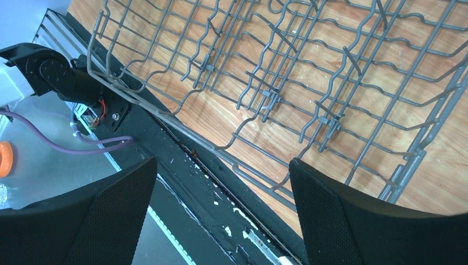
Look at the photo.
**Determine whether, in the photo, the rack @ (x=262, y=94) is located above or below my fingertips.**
above

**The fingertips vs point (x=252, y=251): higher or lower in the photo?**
higher

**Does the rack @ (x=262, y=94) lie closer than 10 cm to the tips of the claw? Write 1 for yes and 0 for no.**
0

